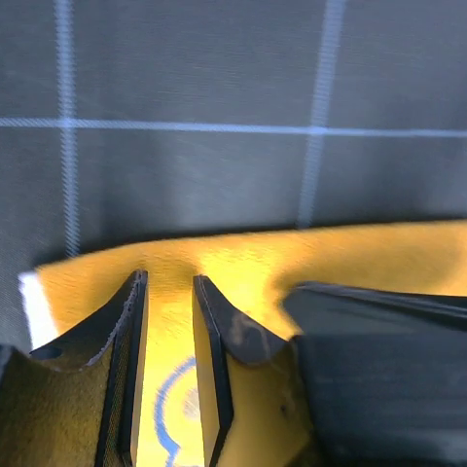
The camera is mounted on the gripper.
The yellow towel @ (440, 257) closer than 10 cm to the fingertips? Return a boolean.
False
